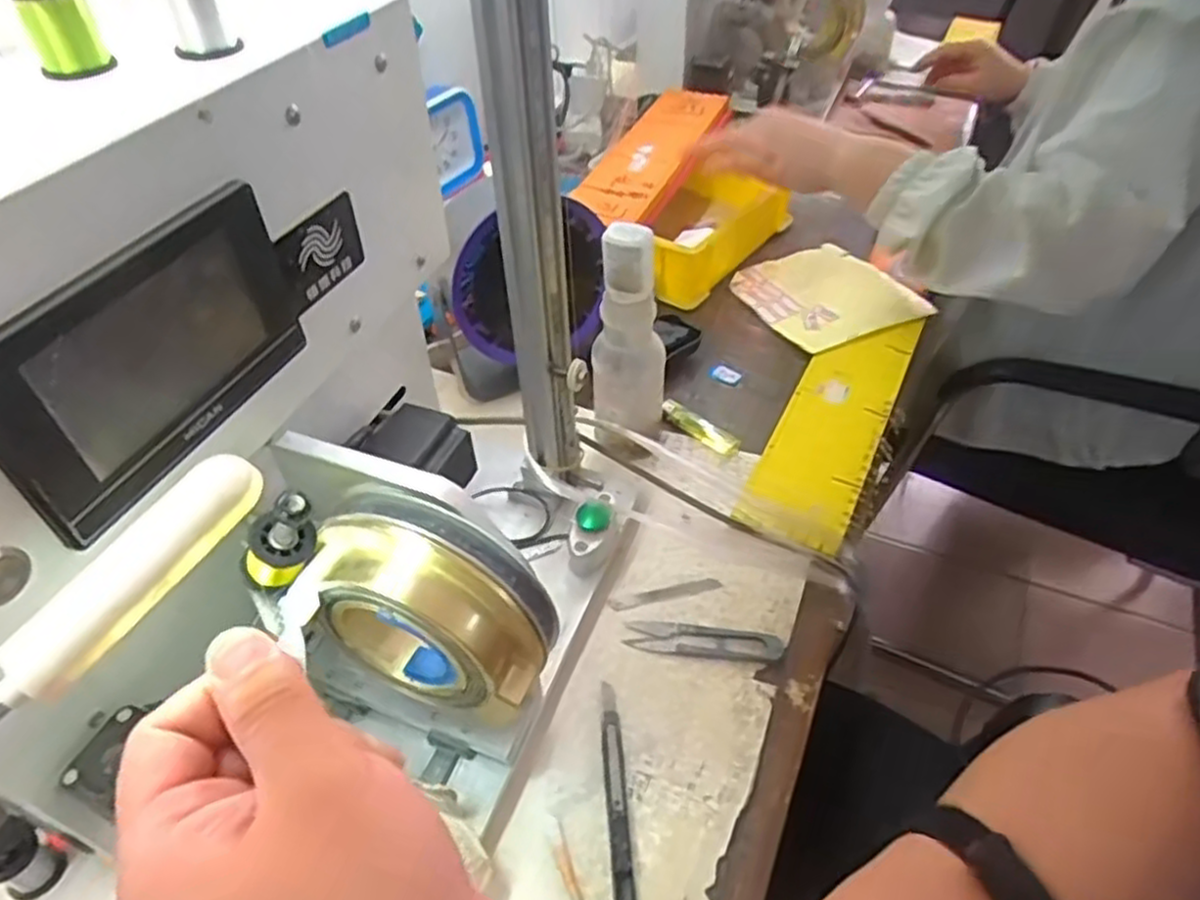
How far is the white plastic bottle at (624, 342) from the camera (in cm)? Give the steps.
Edge pixels: (628, 222), (628, 429)
Actual size across the line of sight ≈ 15.2 cm
Size in the image = 429 - 222 = 207 px
Focal length ≈ 750 px
Depth = focal length * actual size / size in the image = 750 * 15.2 / 207 = 55.1 cm
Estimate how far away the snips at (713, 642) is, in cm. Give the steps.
Edge pixels: (627, 629), (785, 644)
Actual size across the line of sight ≈ 10.5 cm
Size in the image = sqrt((785 - 627)^2 + (644 - 629)^2) = 159 px
Depth = focal length * actual size / size in the image = 750 * 10.5 / 159 = 49.5 cm
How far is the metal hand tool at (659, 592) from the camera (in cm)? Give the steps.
Edge pixels: (608, 606), (720, 582)
Actual size across the line of sight ≈ 8.0 cm
Size in the image = sqrt((720 - 608)^2 + (606 - 582)^2) = 115 px
Depth = focal length * actual size / size in the image = 750 * 8.0 / 115 = 52.2 cm
